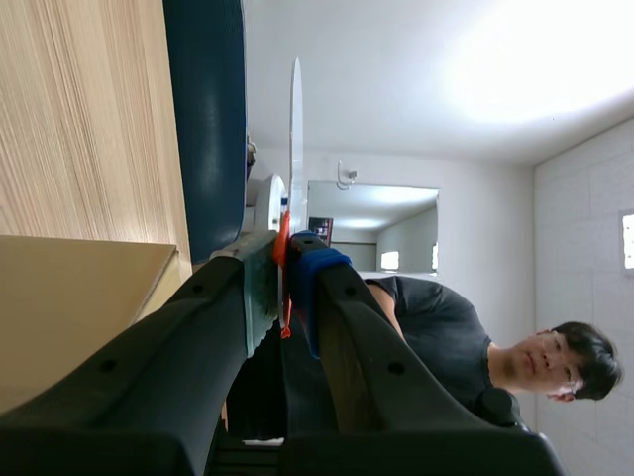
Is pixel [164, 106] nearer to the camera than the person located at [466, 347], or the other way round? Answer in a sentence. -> Depth-wise, of the person located at [466, 347] and pixel [164, 106], the nearer is pixel [164, 106].
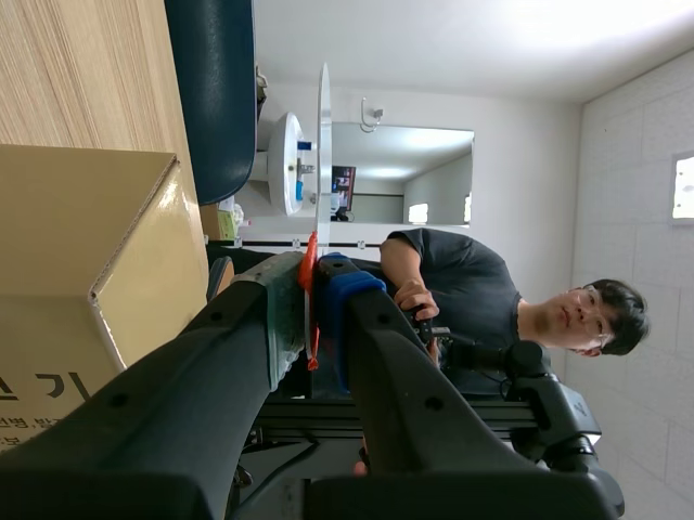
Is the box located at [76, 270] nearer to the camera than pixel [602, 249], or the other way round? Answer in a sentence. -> Depth-wise, of pixel [602, 249] and the box located at [76, 270], the nearer is the box located at [76, 270].
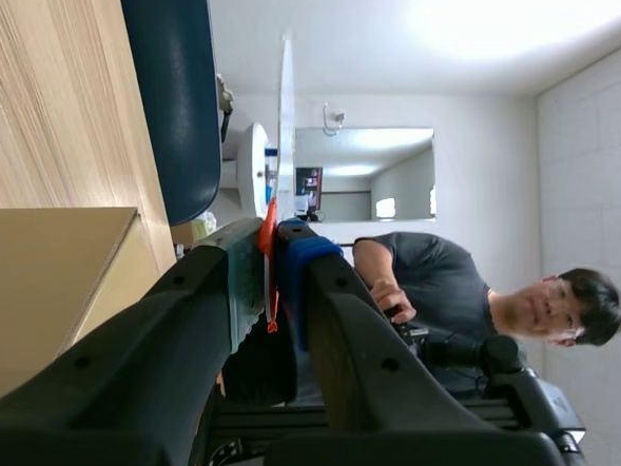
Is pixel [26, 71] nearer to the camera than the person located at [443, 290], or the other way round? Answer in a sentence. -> Depth-wise, of the person located at [443, 290] and pixel [26, 71], the nearer is pixel [26, 71].
